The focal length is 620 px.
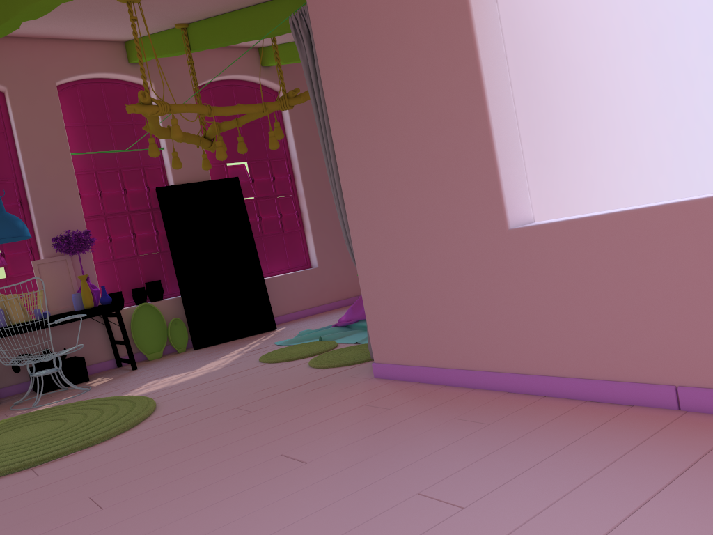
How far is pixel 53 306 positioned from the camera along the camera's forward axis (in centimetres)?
728

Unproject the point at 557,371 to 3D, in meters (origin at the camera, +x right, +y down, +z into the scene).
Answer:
(1.07, 0.51, 3.28)

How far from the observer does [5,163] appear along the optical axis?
737 centimetres

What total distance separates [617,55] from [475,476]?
3251mm

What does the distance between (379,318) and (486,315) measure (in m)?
1.00

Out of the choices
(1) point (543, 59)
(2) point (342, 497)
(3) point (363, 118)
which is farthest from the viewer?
(3) point (363, 118)

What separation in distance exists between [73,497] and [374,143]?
271cm

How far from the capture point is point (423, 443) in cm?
298

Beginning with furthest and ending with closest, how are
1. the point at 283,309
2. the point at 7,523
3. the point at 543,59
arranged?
the point at 283,309 → the point at 543,59 → the point at 7,523

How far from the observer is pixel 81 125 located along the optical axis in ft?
25.9

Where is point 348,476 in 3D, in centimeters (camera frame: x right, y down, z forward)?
(-4, 89, 274)

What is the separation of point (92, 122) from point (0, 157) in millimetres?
1187

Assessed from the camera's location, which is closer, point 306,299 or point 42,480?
point 42,480

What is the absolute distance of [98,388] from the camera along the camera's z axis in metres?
6.41

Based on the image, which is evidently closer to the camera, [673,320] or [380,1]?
[673,320]

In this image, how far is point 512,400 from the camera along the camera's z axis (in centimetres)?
339

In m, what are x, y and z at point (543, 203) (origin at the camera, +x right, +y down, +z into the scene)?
(1.12, -0.43, 3.69)

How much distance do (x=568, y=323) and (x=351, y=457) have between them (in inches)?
50.9

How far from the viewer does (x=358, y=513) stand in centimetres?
235

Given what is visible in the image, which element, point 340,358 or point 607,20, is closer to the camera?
point 607,20

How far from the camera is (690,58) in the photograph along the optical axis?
498cm

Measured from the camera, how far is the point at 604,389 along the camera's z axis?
306cm

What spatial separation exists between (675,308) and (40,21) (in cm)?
637
